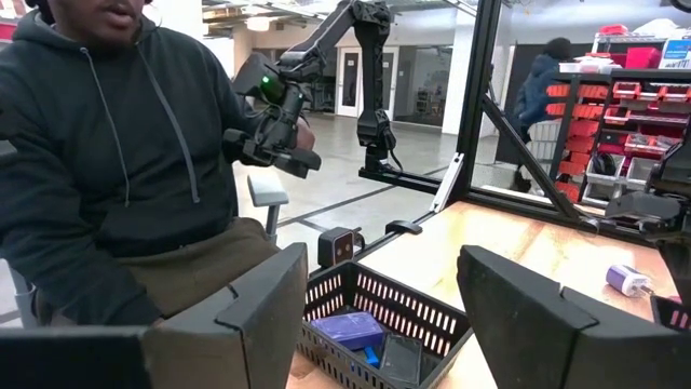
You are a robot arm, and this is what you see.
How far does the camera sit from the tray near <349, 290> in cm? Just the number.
38.7
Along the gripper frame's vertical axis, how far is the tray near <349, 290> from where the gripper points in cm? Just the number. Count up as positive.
-17.7
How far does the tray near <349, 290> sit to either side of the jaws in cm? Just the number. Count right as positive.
-0.8
